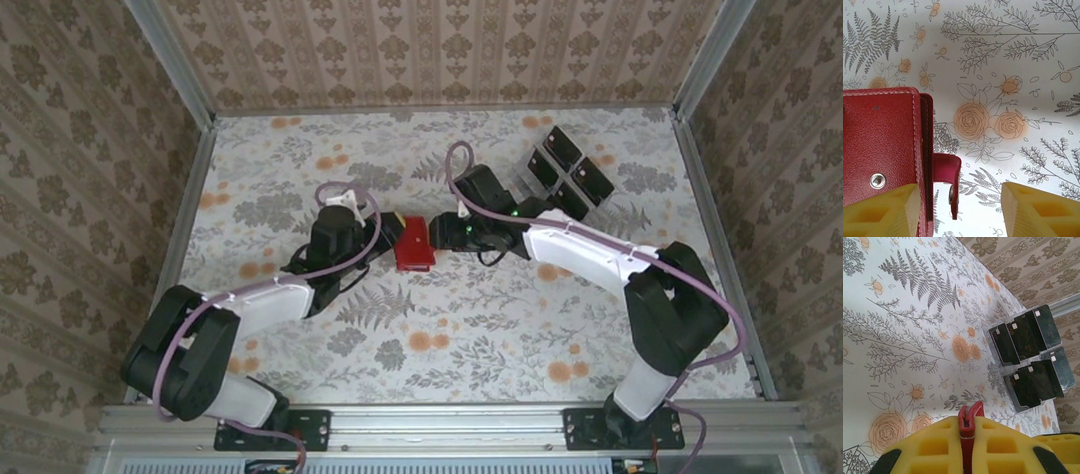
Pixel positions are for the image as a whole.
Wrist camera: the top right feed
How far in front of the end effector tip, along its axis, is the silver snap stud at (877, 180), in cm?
1.2 centimeters.

